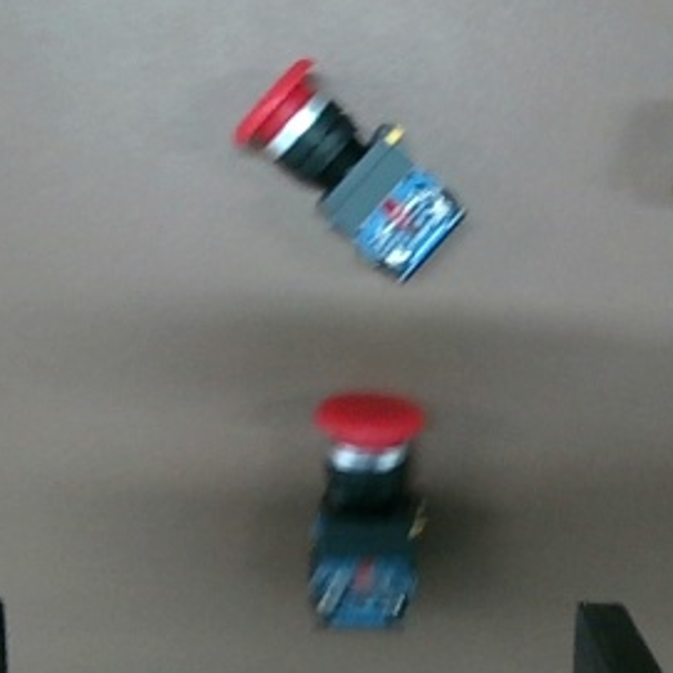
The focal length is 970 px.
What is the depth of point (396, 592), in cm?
33.7
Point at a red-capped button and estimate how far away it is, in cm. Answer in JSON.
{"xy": [363, 420], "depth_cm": 33.3}
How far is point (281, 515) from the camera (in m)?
0.360
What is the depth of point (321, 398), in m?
0.356
